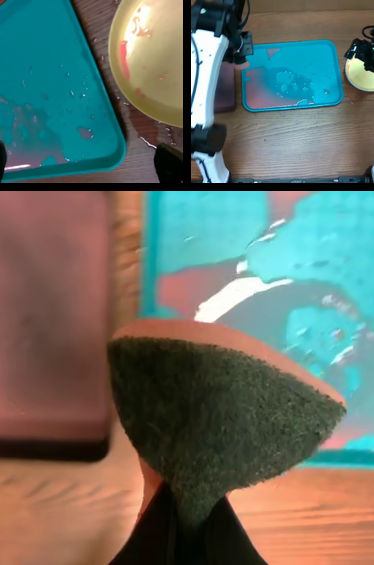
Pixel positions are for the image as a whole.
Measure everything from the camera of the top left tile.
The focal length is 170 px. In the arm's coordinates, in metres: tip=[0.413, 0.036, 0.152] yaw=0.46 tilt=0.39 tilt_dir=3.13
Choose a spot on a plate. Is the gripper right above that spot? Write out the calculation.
Plate: pixel (182, 66)
Spot straight below the gripper: (117, 89)
Offset right in the image ≈ 0.076 m
Offset up in the image ≈ 0.037 m
Image right, in the arm's axes = (cos(yaw), sin(yaw)) = (cos(0.46), sin(0.46)) = (0.896, 0.444)
Image up, in the arm's axes = (-sin(yaw), cos(yaw)) = (-0.444, 0.896)
Move = offset right * image right + offset up * image up = 0.076 * (0.896, 0.444) + 0.037 * (-0.444, 0.896) = (0.052, 0.067) m
New position = tip + move = (0.413, 0.036) + (0.052, 0.067) = (0.465, 0.103) m
Distance to move = sqrt(0.052^2 + 0.067^2) = 0.085 m
Lined up (within 0.02 m)? 0.085 >= 0.02, so no
